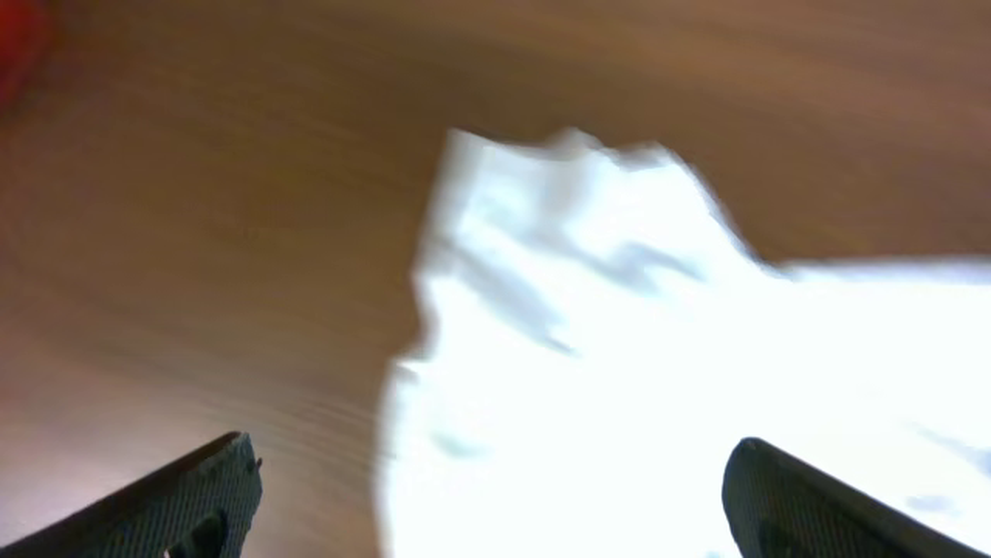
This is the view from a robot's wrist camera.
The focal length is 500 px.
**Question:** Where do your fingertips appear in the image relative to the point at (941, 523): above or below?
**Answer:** Above.

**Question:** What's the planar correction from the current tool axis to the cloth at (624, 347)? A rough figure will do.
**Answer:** Right 7 centimeters, down 7 centimeters.

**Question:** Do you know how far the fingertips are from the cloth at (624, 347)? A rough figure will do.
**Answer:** 19 centimeters.

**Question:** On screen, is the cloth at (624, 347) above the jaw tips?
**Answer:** Yes.

